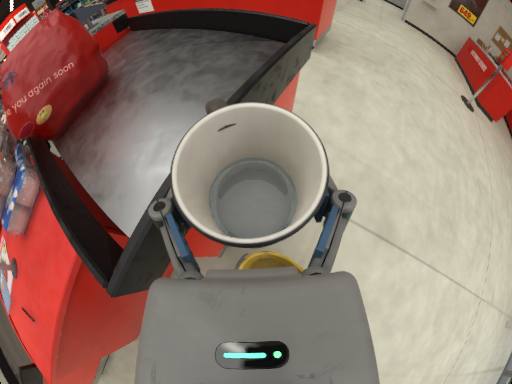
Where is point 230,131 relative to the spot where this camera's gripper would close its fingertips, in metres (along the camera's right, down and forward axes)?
(-0.013, -0.028, -0.016)

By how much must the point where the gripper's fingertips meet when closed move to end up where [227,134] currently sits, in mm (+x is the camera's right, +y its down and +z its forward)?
(-15, -26, -14)

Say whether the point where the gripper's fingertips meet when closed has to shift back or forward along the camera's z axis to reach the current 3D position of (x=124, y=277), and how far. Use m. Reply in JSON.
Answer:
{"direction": "forward", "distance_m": 0.058}

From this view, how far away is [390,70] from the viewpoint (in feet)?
4.830

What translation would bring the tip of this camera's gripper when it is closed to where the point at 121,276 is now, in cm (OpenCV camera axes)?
(-17.2, 12.1, 5.4)

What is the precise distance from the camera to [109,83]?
17.75 inches

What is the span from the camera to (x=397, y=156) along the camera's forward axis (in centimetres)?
111.6

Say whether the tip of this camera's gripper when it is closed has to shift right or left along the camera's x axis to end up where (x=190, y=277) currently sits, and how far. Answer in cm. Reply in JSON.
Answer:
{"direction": "left", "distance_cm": 2.2}

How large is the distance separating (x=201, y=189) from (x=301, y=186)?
0.070m

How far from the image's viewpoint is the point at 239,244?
0.256 ft

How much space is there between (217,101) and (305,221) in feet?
0.306

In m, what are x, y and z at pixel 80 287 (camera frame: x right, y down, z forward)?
(-0.479, 0.261, 0.320)

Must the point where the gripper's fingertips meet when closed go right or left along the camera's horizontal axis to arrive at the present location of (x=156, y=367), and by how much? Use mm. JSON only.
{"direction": "left", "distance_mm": 24}

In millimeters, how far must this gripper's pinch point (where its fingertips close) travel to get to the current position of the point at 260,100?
261

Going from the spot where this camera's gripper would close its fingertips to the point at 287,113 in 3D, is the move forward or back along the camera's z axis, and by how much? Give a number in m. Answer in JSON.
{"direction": "back", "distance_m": 0.037}

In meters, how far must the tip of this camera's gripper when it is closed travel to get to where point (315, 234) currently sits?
0.925

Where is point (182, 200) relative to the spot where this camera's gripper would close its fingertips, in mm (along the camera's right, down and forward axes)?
(-31, 15, -50)

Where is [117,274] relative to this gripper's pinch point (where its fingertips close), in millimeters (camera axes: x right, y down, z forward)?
(-177, 119, 53)

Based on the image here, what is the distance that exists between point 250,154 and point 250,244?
9.2cm

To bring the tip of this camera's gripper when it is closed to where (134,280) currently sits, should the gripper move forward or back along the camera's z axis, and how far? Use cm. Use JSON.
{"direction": "forward", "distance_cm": 8.3}
